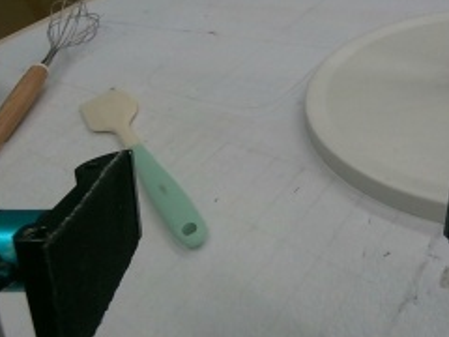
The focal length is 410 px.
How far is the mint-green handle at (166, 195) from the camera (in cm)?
21.2
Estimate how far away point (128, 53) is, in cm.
42.6
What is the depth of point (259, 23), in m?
0.411
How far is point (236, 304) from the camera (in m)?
0.174
